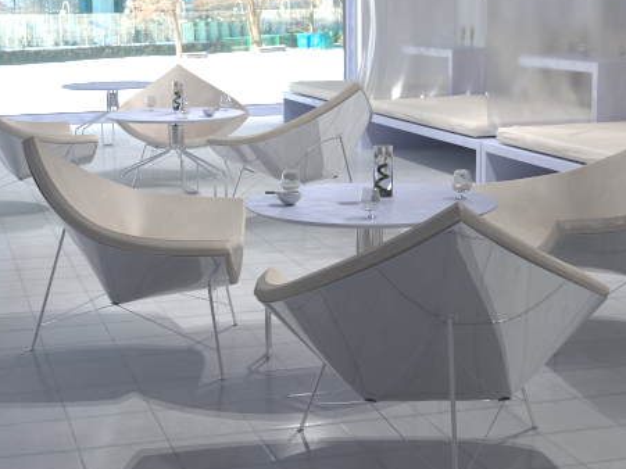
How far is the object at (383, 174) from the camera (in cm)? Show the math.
Edge pixels: (383, 144), (383, 197)
Actual size ≈ 17.5 cm
Apparent size = 197 - 144 = 53 px
Focal length ≈ 1230 px
Distance from the camera = focal length · actual size / apparent size = 1230 · 17.5 / 53 = 406.1 cm
